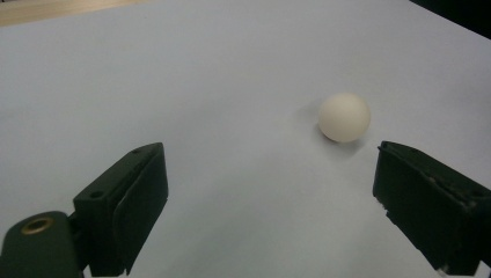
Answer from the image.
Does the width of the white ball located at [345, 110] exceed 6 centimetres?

no

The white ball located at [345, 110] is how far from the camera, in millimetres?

188

